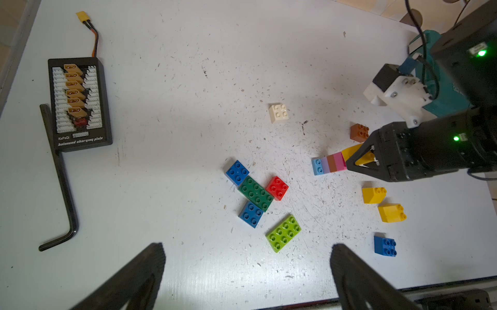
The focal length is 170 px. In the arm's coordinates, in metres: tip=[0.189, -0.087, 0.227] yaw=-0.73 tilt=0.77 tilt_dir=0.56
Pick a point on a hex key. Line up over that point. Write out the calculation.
Hex key: at (61, 239)
Going straight down, the gripper lands at: (214, 220)
Offset right in the image ≈ -0.211 m
Offset up in the image ≈ -0.020 m
Image right, in the arm's axes = (cos(yaw), sin(yaw)) = (cos(-0.73), sin(-0.73)) = (0.745, -0.667)
Image up, in the arm's axes = (-sin(yaw), cos(yaw)) = (0.667, 0.745)
Move = offset right * image right + offset up * image up = -0.211 * (0.745, -0.667) + (-0.020) * (0.667, 0.745) = (-0.171, 0.126) m
Target = tip + move = (0.189, -0.087) + (-0.171, 0.126) = (0.018, 0.039) m
Distance to move = sqrt((-0.171)^2 + 0.126^2) = 0.212 m
Already lined up (within 0.02 m)? 0.212 >= 0.02, so no
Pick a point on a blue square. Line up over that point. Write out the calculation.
Blue square: at (251, 214)
Going straight down, the gripper lands at: (214, 220)
Offset right in the image ≈ 0.061 m
Offset up in the image ≈ 0.009 m
Image right, in the arm's axes = (cos(yaw), sin(yaw)) = (cos(-0.73), sin(-0.73)) = (0.745, -0.667)
Image up, in the arm's axes = (-sin(yaw), cos(yaw)) = (0.667, 0.745)
Move = offset right * image right + offset up * image up = 0.061 * (0.745, -0.667) + 0.009 * (0.667, 0.745) = (0.051, -0.034) m
Target = tip + move = (0.189, -0.087) + (0.051, -0.034) = (0.240, -0.121) m
Distance to move = sqrt(0.051^2 + (-0.034)^2) = 0.061 m
Already lined up (within 0.02 m)? 0.061 >= 0.02, so no
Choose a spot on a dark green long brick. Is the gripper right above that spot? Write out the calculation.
Dark green long brick: at (252, 191)
Going straight down, the gripper lands at: (214, 220)
Offset right in the image ≈ 0.065 m
Offset up in the image ≈ 0.047 m
Image right, in the arm's axes = (cos(yaw), sin(yaw)) = (cos(-0.73), sin(-0.73)) = (0.745, -0.667)
Image up, in the arm's axes = (-sin(yaw), cos(yaw)) = (0.667, 0.745)
Move = offset right * image right + offset up * image up = 0.065 * (0.745, -0.667) + 0.047 * (0.667, 0.745) = (0.080, -0.008) m
Target = tip + move = (0.189, -0.087) + (0.080, -0.008) = (0.269, -0.095) m
Distance to move = sqrt(0.080^2 + (-0.008)^2) = 0.080 m
Lined up (within 0.02 m)? 0.080 >= 0.02, so no
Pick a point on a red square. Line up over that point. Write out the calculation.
Red square: at (277, 187)
Going straight down, the gripper lands at: (214, 220)
Offset right in the image ≈ 0.111 m
Offset up in the image ≈ 0.053 m
Image right, in the arm's axes = (cos(yaw), sin(yaw)) = (cos(-0.73), sin(-0.73)) = (0.745, -0.667)
Image up, in the arm's axes = (-sin(yaw), cos(yaw)) = (0.667, 0.745)
Move = offset right * image right + offset up * image up = 0.111 * (0.745, -0.667) + 0.053 * (0.667, 0.745) = (0.118, -0.035) m
Target = tip + move = (0.189, -0.087) + (0.118, -0.035) = (0.307, -0.122) m
Distance to move = sqrt(0.118^2 + (-0.035)^2) = 0.123 m
Already lined up (within 0.02 m)? 0.123 >= 0.02, so no
